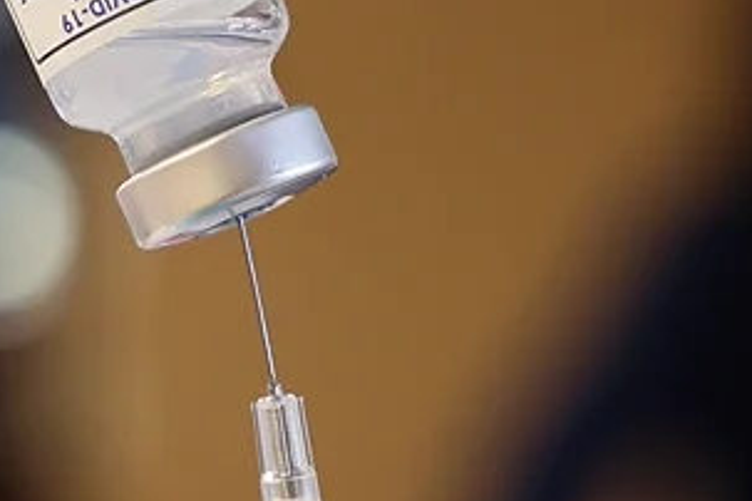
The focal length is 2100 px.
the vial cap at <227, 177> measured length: 2.0 centimeters
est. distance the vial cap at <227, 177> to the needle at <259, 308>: 1.5 centimeters
